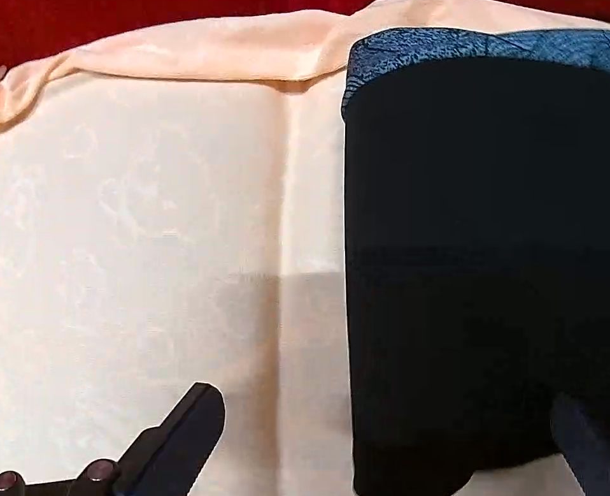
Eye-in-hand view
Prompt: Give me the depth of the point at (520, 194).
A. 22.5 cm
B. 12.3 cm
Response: B

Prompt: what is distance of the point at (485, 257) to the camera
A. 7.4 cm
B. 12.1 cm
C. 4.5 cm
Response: B

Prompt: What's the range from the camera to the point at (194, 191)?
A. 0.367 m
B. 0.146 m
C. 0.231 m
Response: C

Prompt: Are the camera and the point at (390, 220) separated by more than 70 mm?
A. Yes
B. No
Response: A

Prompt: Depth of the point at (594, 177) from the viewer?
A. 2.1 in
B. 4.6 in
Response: B

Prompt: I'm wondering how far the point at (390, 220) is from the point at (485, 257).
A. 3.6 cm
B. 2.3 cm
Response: A

